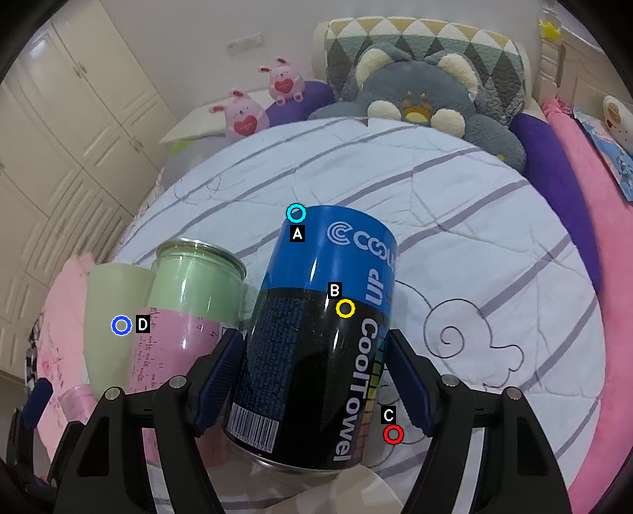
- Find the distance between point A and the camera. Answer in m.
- approximately 0.116 m
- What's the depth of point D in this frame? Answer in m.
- approximately 0.128 m
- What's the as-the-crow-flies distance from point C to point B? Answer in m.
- approximately 0.085 m
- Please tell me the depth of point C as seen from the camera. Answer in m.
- approximately 0.107 m
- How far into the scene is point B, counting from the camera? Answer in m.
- approximately 0.091 m
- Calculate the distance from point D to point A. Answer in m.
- approximately 0.142 m
